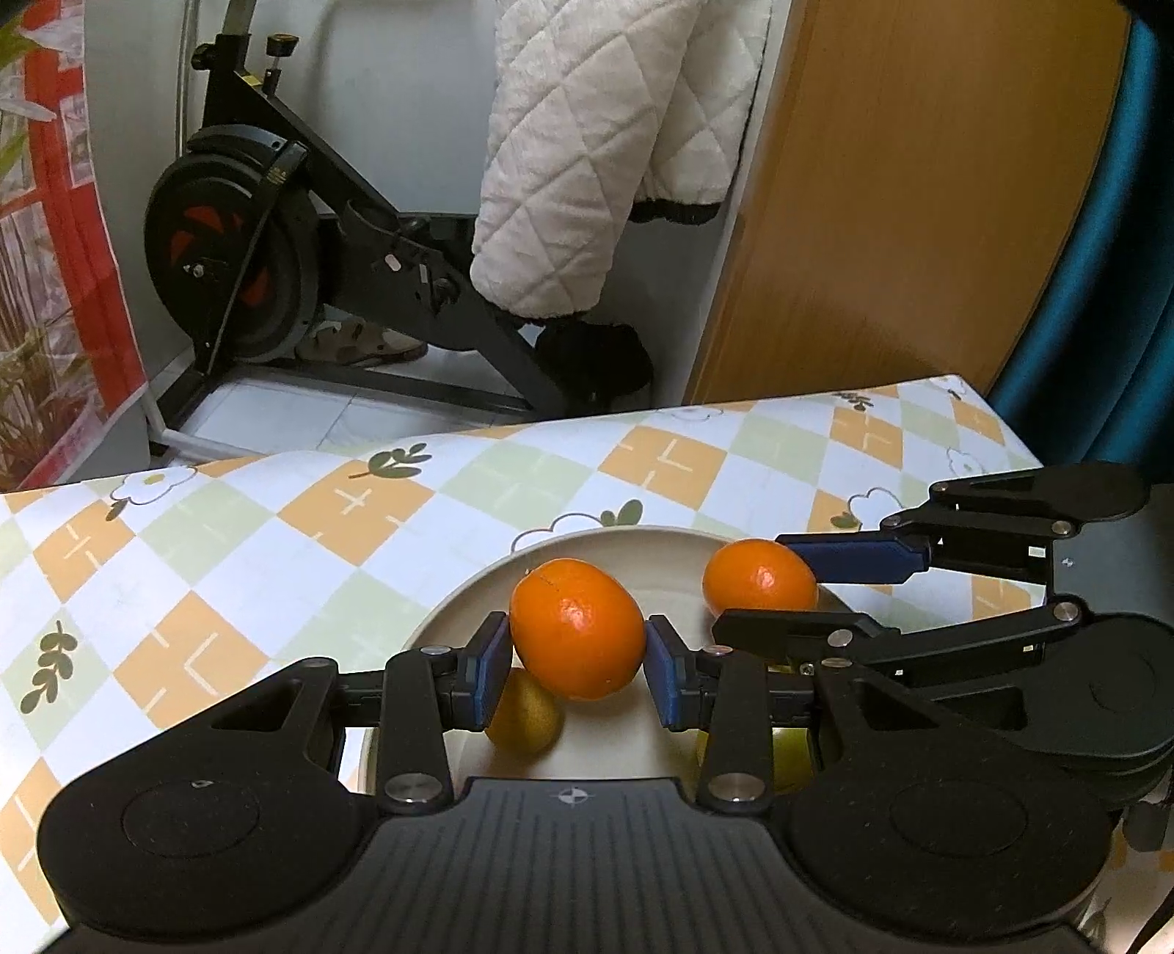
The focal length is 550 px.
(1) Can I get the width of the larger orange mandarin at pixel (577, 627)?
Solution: Around 0.035 m, I'd say.
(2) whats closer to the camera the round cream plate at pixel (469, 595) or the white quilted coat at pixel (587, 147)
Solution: Closer: the round cream plate
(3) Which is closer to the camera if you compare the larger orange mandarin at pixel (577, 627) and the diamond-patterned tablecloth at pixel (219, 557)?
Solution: The larger orange mandarin sits closer.
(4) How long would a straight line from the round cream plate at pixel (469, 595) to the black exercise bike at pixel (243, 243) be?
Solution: Estimated: 0.925 m.
